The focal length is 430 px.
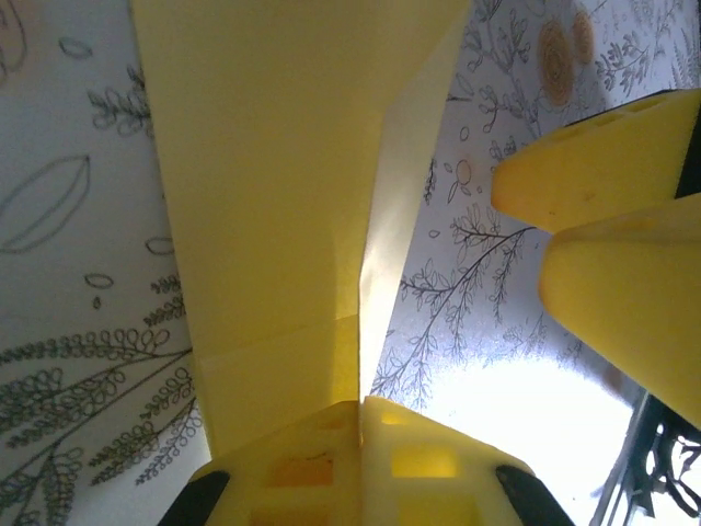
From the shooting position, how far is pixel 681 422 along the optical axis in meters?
0.340

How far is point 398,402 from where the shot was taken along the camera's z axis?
0.134 m

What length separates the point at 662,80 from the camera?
332mm

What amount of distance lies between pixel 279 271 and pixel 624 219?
71 mm

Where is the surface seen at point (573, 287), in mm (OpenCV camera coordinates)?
(39, 4, 75)

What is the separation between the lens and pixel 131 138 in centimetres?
8.0

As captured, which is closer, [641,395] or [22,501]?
[22,501]

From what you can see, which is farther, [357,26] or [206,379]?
[357,26]

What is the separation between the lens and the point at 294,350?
10.7cm

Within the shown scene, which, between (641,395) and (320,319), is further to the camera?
(641,395)

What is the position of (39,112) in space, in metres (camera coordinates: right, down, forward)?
(-0.052, -0.025, 0.070)

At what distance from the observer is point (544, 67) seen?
0.194 m

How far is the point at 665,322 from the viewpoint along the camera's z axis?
6.3 centimetres

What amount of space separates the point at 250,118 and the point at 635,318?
0.276 ft

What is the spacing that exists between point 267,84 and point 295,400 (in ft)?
0.251

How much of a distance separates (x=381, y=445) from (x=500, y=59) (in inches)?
6.16

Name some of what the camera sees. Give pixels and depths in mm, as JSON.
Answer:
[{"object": "plane", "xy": [275, 186], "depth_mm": 100}]

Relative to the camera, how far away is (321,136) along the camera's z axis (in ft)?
0.358
